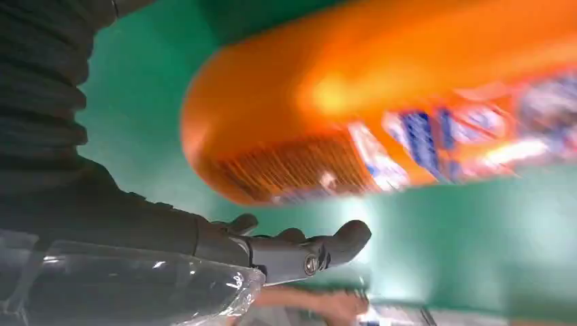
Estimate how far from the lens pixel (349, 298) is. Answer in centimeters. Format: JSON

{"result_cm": 64.9}

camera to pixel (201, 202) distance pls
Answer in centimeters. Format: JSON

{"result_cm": 42.0}

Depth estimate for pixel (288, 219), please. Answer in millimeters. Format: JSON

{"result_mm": 379}

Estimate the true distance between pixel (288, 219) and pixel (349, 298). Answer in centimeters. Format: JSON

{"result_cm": 37.7}

